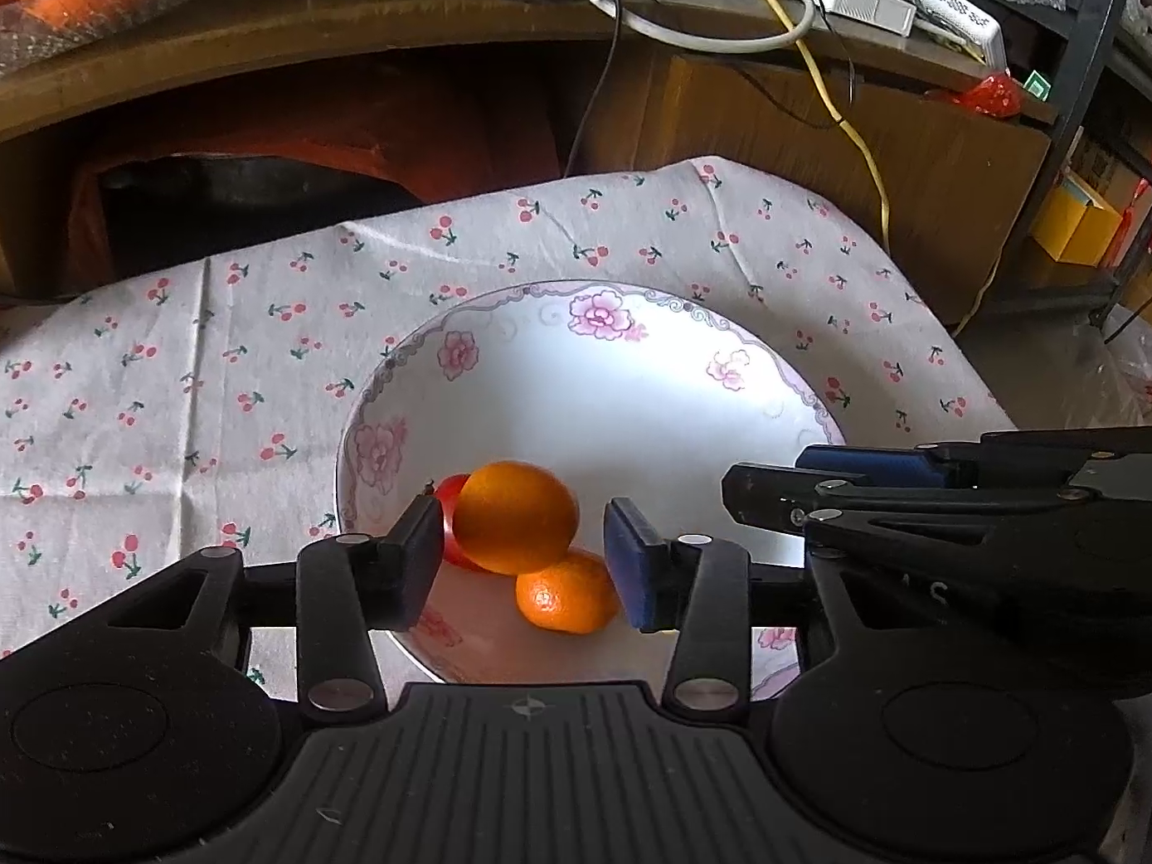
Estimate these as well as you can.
**From the middle of the image, which direction, right or left, should a sideways sweep go so that it meets the cherry-print cloth at 172,412 on its way to the border?**
Left

**Relative to the cherry-print cloth at 172,412, is the camera's pointing error a leftward one?**
No

